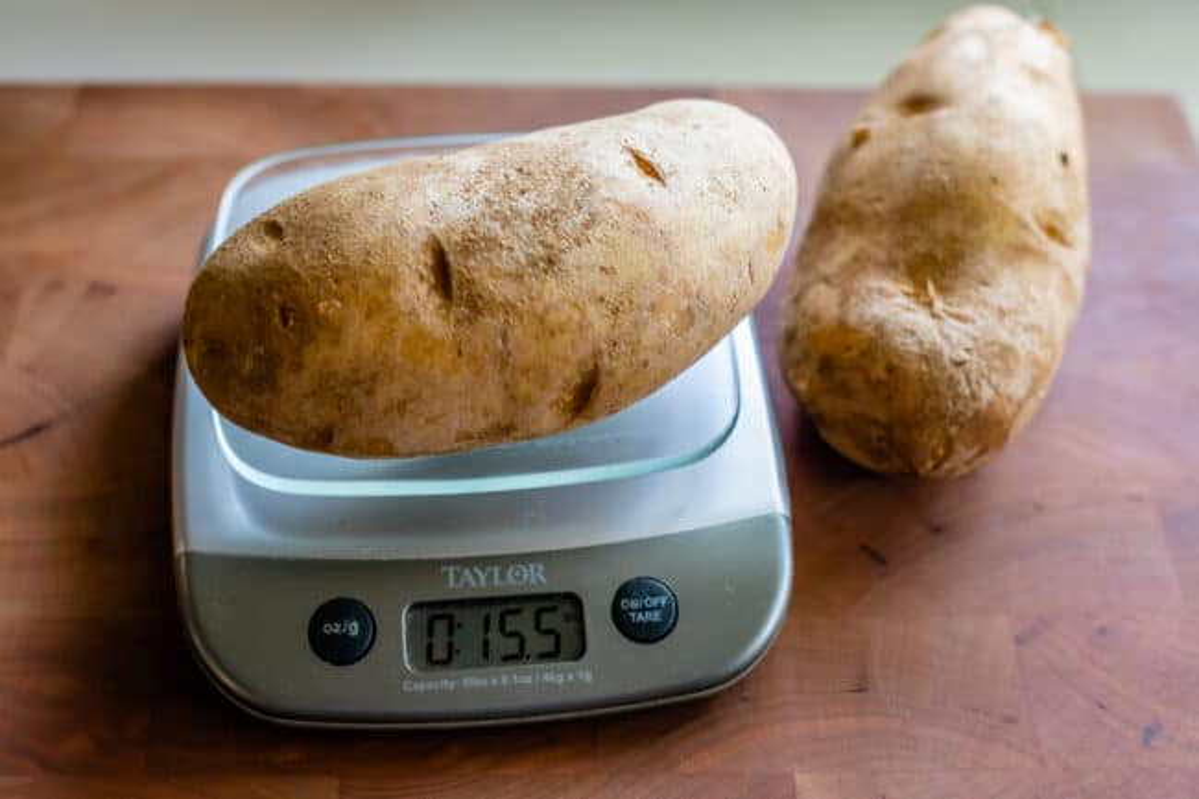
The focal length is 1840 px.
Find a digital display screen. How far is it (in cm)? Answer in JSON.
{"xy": [495, 632], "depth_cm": 45.1}
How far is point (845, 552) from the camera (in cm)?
48.7
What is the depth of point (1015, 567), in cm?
48.6
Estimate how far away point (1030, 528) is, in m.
0.494
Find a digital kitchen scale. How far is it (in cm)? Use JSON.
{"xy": [478, 547], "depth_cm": 45.6}
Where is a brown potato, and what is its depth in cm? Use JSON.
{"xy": [493, 283], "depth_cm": 40.7}
